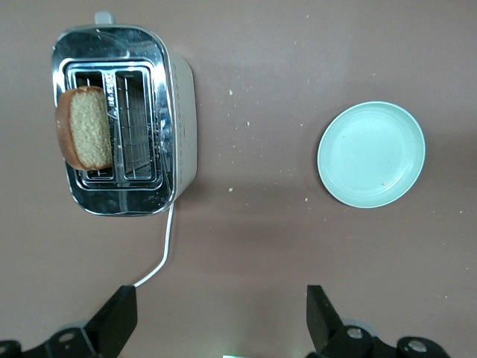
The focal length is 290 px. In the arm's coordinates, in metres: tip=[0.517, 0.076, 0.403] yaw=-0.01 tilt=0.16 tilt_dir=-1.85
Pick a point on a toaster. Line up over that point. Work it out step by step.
Toaster: pixel (144, 80)
Where the gripper would land: (244, 163)
Gap right in the picture ≈ -0.115 m
Gap up in the picture ≈ 0.140 m
Picture right, in the arm's axes = (cos(yaw), sin(yaw)) = (cos(-0.01), sin(-0.01)) = (1.000, -0.010)
Picture up, in the arm's axes = (-sin(yaw), cos(yaw)) = (0.010, 1.000)
Move = gap right · picture right + gap up · picture up = -0.115 · (1.000, -0.010) + 0.140 · (0.010, 1.000) = (-0.114, 0.141) m
Target = tip + move = (0.517, 0.076) + (-0.114, 0.141) = (0.403, 0.217) m
Length of the move = √((-0.114)² + 0.141²) = 0.181 m
Already lined up (within 0.02 m)? 0.181 ≥ 0.02, so no
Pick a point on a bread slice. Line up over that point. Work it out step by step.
Bread slice: pixel (82, 112)
Where the gripper would land: (244, 163)
Gap right in the picture ≈ -0.188 m
Gap up in the picture ≈ 0.103 m
Picture right, in the arm's axes = (cos(yaw), sin(yaw)) = (cos(-0.01), sin(-0.01)) = (1.000, -0.010)
Picture up, in the arm's axes = (-sin(yaw), cos(yaw)) = (0.010, 1.000)
Move = gap right · picture right + gap up · picture up = -0.188 · (1.000, -0.010) + 0.103 · (0.010, 1.000) = (-0.187, 0.105) m
Target = tip + move = (0.517, 0.076) + (-0.187, 0.105) = (0.330, 0.181) m
Length of the move = √((-0.187)² + 0.105²) = 0.214 m
Already lined up (within 0.02 m)? 0.214 ≥ 0.02, so no
